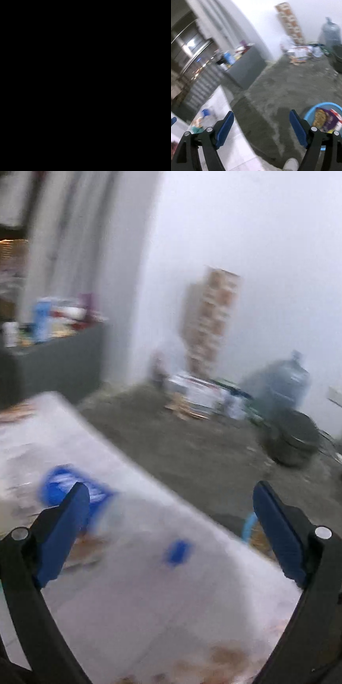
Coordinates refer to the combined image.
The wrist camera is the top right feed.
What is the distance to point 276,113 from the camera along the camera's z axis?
0.744 metres

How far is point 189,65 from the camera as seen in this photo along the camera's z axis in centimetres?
178.4

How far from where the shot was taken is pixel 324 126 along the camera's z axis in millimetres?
295

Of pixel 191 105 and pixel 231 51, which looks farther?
pixel 191 105

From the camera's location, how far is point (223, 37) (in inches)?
45.39

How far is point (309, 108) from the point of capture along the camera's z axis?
0.586 meters

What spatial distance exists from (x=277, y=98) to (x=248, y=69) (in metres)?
0.576

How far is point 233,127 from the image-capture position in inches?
10.59

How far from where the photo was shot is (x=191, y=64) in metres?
1.833

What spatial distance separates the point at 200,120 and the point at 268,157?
57.0 centimetres

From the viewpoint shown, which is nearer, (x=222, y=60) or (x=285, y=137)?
(x=285, y=137)

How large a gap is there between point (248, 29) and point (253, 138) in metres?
1.372

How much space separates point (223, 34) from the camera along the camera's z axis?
3.739ft

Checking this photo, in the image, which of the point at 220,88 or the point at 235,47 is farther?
the point at 235,47

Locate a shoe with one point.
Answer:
(290, 166)

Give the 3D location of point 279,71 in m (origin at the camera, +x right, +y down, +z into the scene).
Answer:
(0.295, -0.181, 1.106)

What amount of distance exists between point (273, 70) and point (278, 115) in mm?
678

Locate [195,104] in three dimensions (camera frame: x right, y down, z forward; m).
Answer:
(-1.873, 0.530, 2.129)

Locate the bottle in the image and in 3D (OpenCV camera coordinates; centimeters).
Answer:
[206, 116], at (-21.5, 12.7, 30.5)
